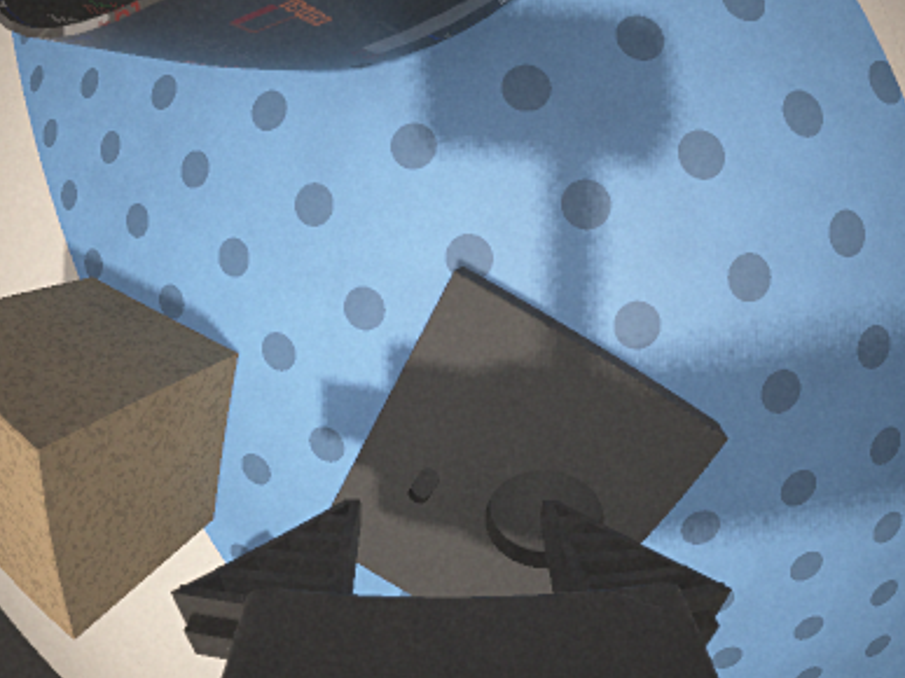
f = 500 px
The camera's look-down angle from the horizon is 71°.
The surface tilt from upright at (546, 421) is 90°.
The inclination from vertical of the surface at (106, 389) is 0°.
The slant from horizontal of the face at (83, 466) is 90°.
